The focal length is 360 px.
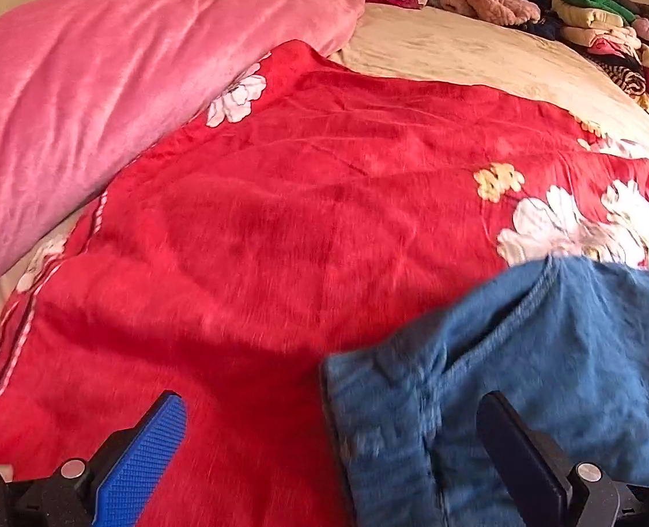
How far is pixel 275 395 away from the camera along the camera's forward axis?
0.515 feet

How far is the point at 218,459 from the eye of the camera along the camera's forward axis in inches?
5.39

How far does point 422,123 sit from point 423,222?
5.92 inches

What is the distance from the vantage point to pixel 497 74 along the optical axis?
553 mm

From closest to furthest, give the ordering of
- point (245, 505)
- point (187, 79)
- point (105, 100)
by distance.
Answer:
point (245, 505) → point (105, 100) → point (187, 79)

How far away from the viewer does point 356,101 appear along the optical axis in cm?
36.1

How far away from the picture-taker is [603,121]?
18.88 inches

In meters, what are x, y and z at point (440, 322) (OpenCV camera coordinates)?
(0.046, 0.023, 0.135)

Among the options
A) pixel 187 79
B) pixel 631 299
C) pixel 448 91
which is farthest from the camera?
pixel 448 91

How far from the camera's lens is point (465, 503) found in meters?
0.108

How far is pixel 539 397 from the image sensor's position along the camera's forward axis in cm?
12.9

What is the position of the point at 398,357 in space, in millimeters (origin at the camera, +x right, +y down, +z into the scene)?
(29, 37, 134)

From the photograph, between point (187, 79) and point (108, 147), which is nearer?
point (108, 147)

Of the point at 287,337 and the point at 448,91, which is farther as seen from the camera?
the point at 448,91

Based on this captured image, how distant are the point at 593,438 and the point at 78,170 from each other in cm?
39.1

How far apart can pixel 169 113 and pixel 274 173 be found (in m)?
0.147

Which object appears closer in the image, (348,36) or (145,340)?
(145,340)

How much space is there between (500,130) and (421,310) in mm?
235

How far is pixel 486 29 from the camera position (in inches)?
37.49

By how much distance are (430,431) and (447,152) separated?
0.235 meters

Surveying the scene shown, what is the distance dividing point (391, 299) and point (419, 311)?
0.016 meters

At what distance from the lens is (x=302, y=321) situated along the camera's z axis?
0.176 meters

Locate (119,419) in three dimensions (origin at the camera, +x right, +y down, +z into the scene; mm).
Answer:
(-105, 76, 146)
